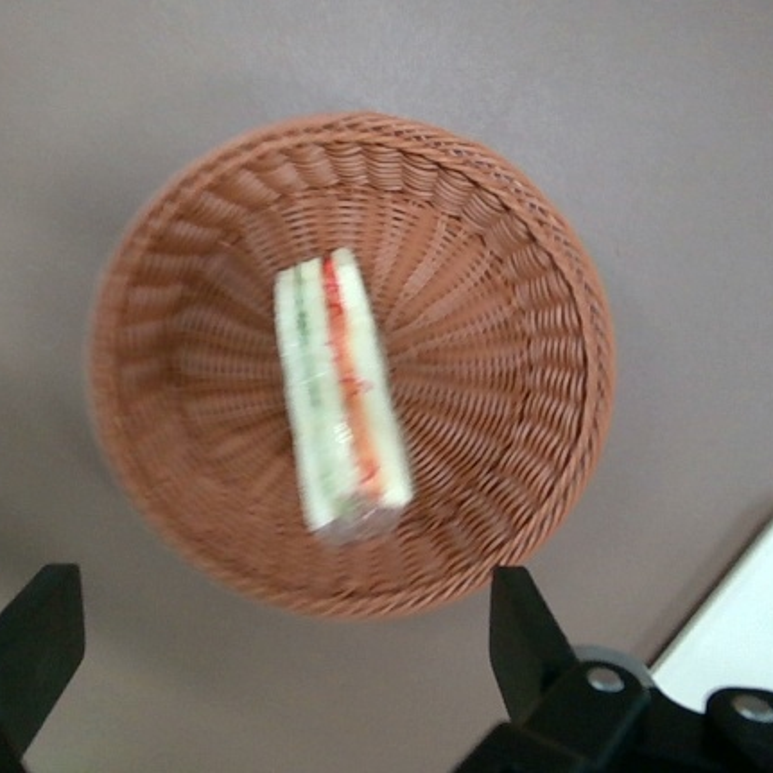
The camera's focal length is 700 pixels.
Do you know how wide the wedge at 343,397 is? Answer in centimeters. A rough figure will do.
Approx. 5 cm.
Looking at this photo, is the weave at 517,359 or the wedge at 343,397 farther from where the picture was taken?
The weave.
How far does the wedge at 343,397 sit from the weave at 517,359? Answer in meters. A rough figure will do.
Approx. 0.13 m.
